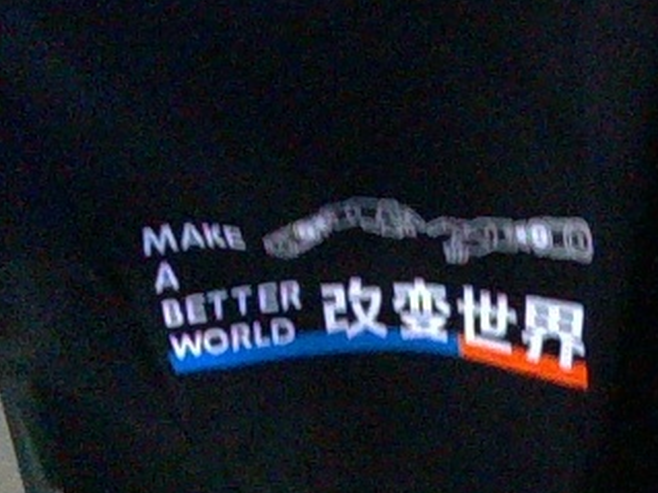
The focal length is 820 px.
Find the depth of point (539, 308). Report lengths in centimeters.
34.5 cm
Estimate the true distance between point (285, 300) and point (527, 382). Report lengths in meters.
0.120 m
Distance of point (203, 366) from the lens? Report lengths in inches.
16.2 in
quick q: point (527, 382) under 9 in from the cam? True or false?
false
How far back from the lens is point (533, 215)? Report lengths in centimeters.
32.5 cm
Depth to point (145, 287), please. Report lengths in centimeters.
39.9 cm
